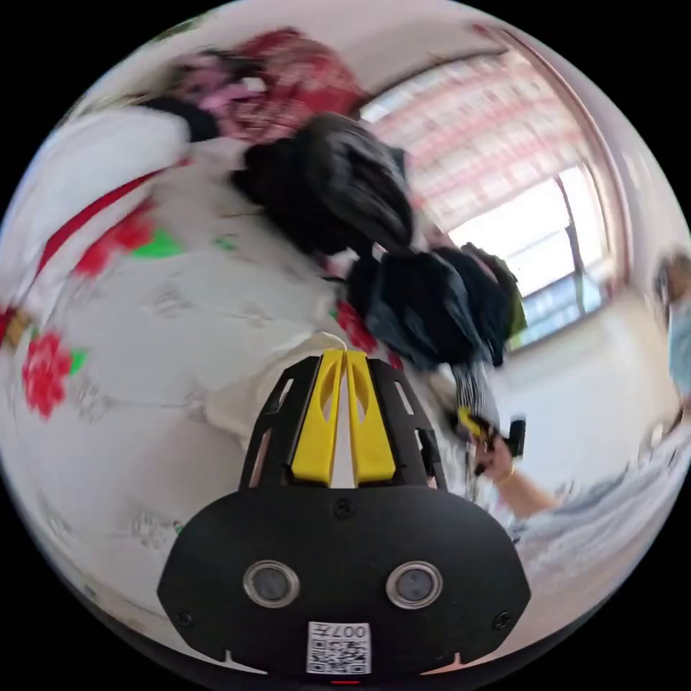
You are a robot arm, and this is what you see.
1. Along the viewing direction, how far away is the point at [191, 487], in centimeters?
around 12.7 centimeters
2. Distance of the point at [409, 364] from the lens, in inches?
around 24.0 inches
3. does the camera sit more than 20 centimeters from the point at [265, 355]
yep
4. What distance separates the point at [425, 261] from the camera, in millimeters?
around 441 millimeters
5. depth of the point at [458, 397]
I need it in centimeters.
around 61.6 centimeters
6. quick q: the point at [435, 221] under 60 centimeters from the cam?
nope
